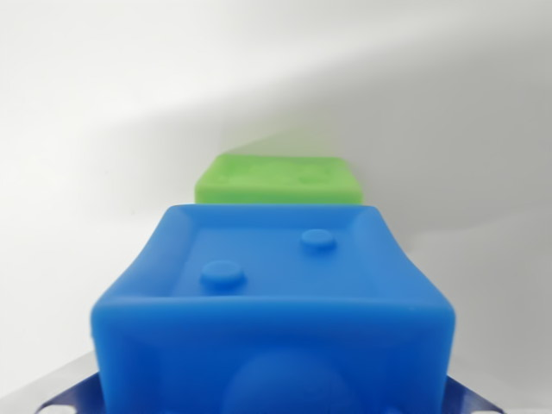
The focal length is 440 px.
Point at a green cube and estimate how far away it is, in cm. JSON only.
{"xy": [236, 178], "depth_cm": 14.4}
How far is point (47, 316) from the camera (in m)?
0.20
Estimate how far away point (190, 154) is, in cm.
18.2
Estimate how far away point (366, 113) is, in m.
0.18
